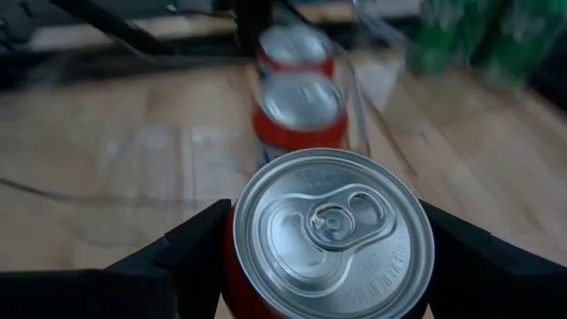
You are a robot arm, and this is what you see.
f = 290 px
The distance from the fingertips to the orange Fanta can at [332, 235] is 0.027 meters.
